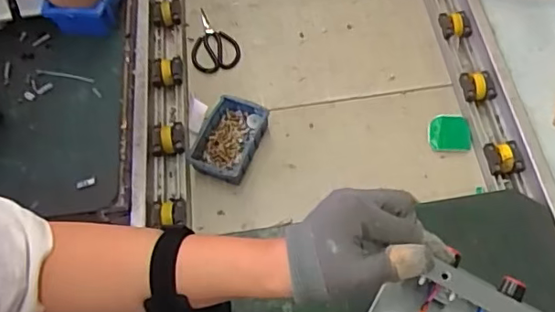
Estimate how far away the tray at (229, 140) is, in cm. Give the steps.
Opposite edges: (247, 101), (209, 176)
Physical size across the line of sight ≈ 14.8 cm
Size in the image = √((247 - 209)² + (176 - 101)²) = 84 px
Focal length ≈ 520 px
Depth = focal length · physical size / size in the image = 520 · 14.8 / 84 = 91.6 cm
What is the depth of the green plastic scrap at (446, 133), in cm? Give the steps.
Opposite edges: (427, 133), (470, 133)
Physical size across the line of sight ≈ 7.8 cm
Size in the image = 470 - 427 = 43 px
Depth = focal length · physical size / size in the image = 520 · 7.8 / 43 = 94.3 cm
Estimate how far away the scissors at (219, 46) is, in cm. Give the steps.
Opposite edges: (202, 9), (203, 73)
Physical size across the line of sight ≈ 12.7 cm
Size in the image = √((203 - 202)² + (73 - 9)²) = 64 px
Depth = focal length · physical size / size in the image = 520 · 12.7 / 64 = 103.2 cm
